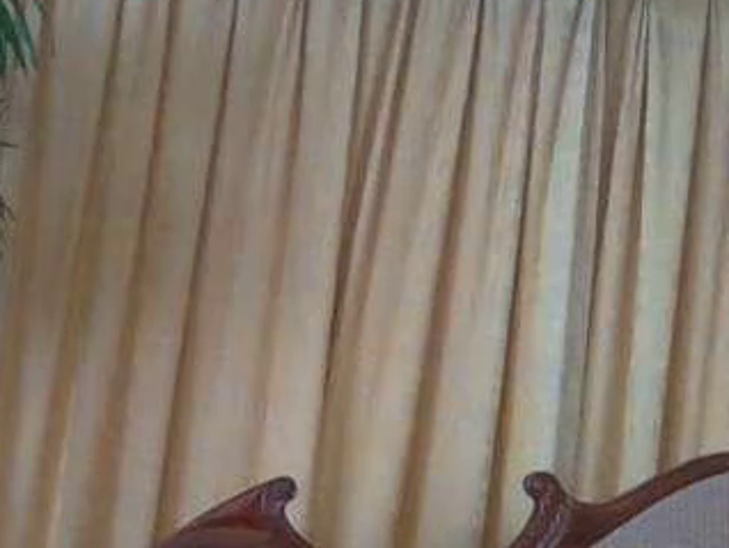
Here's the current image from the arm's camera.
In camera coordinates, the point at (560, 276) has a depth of 2.56 meters.
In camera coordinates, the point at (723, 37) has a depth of 2.77 meters.
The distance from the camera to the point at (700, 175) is 2.70 meters.
